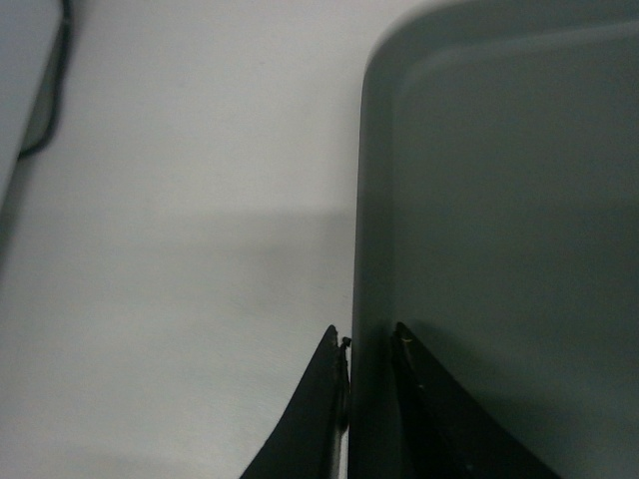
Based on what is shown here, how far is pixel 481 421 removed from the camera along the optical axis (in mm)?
67

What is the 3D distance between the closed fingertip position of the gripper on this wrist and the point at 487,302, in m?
0.037

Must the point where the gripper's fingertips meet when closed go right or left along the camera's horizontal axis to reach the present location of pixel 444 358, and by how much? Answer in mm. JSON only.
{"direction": "right", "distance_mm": 22}

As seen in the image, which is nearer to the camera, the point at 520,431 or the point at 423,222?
the point at 520,431

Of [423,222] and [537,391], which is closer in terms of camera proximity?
[537,391]

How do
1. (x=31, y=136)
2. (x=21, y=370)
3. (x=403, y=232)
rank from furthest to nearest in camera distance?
(x=31, y=136), (x=21, y=370), (x=403, y=232)

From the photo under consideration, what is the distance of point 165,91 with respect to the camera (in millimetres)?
192

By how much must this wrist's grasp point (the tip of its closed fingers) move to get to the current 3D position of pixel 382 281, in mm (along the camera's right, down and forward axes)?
(8, -13, 12)

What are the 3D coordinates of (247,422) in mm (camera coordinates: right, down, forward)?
(-24, 54, 123)

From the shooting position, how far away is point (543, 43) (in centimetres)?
13.4

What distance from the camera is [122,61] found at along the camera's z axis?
0.207m

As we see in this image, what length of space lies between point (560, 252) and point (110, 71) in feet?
0.728

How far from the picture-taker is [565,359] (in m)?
0.097

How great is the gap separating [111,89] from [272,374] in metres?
0.170

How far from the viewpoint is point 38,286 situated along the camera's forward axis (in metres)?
0.173

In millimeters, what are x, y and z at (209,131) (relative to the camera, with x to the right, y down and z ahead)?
(-50, -51, 175)

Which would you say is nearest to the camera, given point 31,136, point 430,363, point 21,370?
point 430,363

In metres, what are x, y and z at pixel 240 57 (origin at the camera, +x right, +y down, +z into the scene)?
(-0.039, -0.088, 0.184)

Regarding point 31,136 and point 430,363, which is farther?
point 31,136

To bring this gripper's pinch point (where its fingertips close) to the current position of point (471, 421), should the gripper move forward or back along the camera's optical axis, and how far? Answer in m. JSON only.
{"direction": "back", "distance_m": 0.033}

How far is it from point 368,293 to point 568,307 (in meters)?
0.051

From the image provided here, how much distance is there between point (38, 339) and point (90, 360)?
0.025 metres

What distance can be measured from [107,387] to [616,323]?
6.32 inches

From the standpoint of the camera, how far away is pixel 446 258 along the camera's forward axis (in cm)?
11.6

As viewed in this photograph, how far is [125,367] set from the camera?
0.148 metres

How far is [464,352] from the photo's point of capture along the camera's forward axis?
10.4 cm

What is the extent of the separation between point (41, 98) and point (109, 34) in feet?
0.161
